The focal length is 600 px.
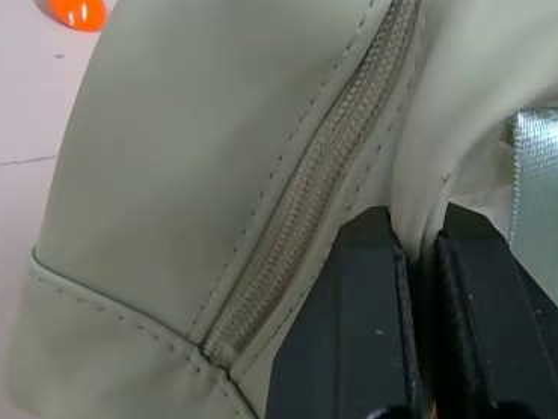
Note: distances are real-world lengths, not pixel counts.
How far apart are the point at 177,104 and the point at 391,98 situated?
0.140 ft

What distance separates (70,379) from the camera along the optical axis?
14.6 centimetres

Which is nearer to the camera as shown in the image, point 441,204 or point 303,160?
point 441,204

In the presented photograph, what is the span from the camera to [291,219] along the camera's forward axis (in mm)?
111

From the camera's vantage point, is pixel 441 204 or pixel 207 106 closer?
pixel 441 204

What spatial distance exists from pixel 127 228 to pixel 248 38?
47 millimetres

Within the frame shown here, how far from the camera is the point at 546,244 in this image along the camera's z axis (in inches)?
4.06

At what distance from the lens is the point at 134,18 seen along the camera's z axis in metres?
0.123

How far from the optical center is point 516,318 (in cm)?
6.5

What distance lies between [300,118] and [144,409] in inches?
2.88

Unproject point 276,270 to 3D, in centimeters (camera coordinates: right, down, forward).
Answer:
(0.0, 1.1, 11.3)

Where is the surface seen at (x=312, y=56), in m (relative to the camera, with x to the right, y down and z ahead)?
(0.006, -0.027, 0.105)

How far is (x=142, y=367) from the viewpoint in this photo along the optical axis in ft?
0.431

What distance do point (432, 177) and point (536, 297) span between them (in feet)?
0.089

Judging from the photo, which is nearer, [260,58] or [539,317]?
[539,317]

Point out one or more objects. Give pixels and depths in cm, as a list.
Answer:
- strap [551, 192]: 9.9 cm
- zipper [324, 192]: 10.8 cm

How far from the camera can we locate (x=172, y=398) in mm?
128

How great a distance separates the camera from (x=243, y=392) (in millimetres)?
117
